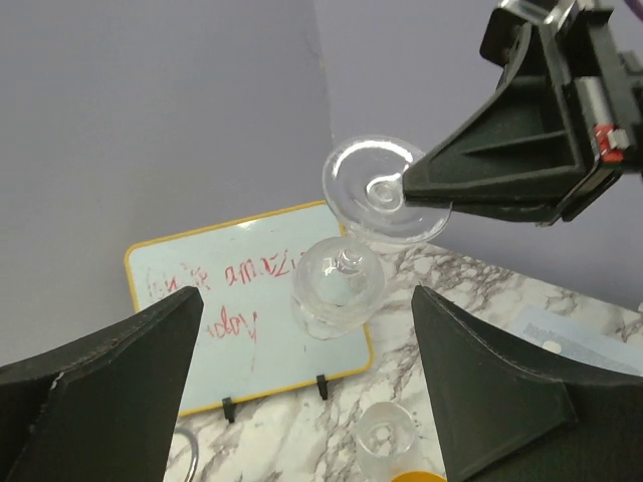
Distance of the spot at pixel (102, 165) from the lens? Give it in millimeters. That's 577 millimeters.
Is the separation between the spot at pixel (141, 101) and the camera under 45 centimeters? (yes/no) no
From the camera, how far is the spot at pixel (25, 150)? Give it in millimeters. Its depth is about 499 millimeters.
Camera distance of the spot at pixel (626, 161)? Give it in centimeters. About 17.1 centimeters from the camera.
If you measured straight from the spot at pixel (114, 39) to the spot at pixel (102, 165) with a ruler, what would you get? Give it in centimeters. It's about 17.4 centimeters.
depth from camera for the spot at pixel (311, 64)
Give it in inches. Estimated at 32.9 inches.
